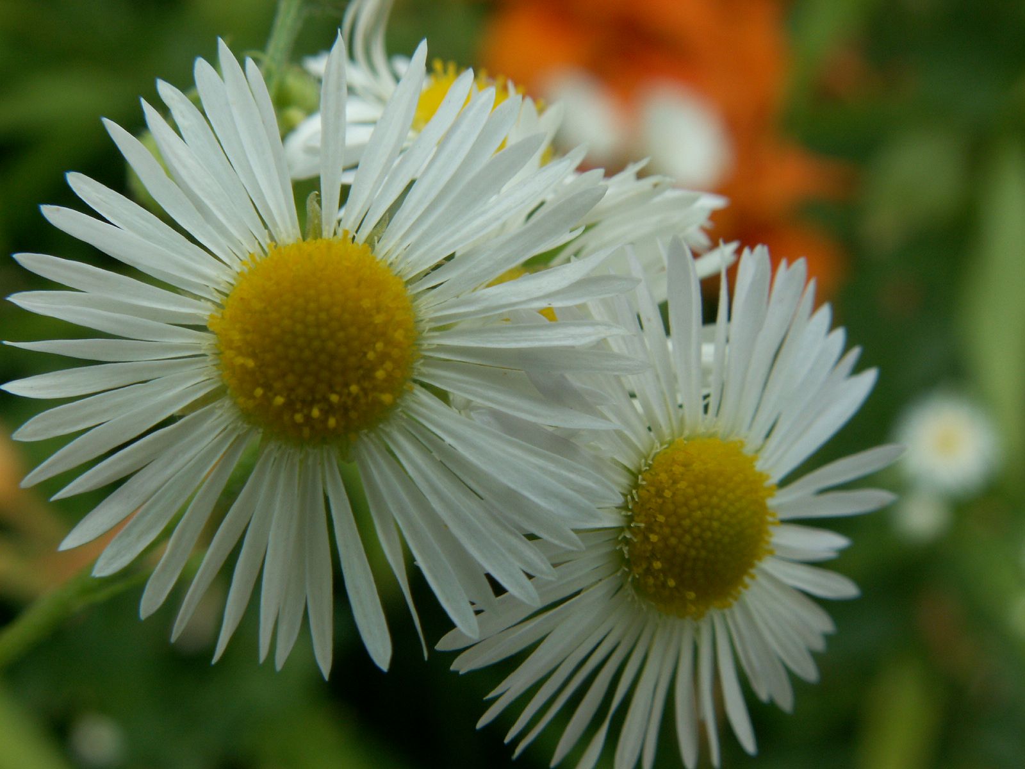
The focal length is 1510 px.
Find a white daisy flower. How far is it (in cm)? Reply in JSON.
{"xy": [323, 354], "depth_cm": 4.2}
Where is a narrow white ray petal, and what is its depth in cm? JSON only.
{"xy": [318, 561], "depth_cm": 4.2}
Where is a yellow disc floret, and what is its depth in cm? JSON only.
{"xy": [316, 341], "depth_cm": 4.2}
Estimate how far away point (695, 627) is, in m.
0.046
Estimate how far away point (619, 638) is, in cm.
4.5
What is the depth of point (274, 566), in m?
0.042
